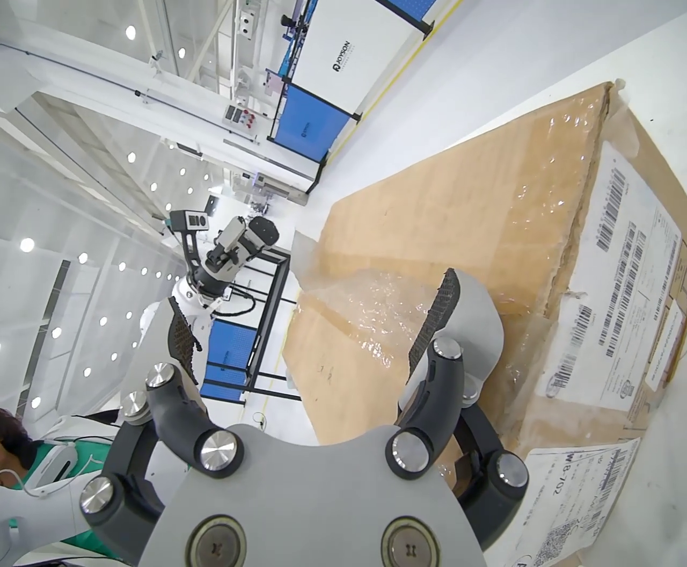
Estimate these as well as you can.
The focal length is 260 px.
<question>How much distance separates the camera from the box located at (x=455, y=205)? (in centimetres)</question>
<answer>15.1</answer>
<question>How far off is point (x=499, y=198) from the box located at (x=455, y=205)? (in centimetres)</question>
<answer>2.9</answer>
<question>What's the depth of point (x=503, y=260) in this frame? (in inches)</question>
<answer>4.5</answer>
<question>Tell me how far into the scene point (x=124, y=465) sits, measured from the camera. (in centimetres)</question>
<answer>6.8</answer>
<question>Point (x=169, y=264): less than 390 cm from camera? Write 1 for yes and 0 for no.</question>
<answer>0</answer>
